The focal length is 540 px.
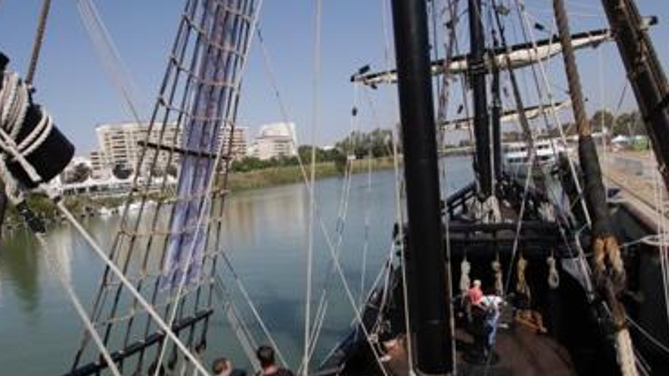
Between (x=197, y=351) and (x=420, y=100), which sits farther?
(x=197, y=351)

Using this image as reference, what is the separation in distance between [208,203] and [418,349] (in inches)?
125

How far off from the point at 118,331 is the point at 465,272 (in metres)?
12.8

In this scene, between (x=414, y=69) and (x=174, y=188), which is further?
(x=174, y=188)

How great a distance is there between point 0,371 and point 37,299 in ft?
33.5

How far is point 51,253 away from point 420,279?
2.30 m

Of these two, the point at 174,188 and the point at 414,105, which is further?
the point at 174,188

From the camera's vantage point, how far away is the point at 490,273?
37.8 feet

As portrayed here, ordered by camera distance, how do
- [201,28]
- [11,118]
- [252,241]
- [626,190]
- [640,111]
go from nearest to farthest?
[11,118] → [640,111] → [201,28] → [626,190] → [252,241]

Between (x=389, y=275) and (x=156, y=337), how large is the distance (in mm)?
5166

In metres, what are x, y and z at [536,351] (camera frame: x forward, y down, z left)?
(8.15, 2.39, -2.89)

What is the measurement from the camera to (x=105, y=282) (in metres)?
4.46

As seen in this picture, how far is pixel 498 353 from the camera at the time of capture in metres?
7.93

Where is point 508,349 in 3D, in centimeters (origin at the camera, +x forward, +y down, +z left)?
(812, 236, -250)

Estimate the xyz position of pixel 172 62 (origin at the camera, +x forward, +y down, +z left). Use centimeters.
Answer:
(568, -133, 173)

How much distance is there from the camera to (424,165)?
139 inches

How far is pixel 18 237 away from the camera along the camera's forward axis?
5354 cm

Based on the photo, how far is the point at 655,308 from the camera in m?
13.2

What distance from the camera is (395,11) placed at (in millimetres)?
3489

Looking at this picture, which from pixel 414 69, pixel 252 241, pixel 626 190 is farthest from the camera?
pixel 252 241

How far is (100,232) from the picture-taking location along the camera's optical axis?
53506 millimetres

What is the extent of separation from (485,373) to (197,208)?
11.7 feet

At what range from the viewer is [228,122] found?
6444 millimetres
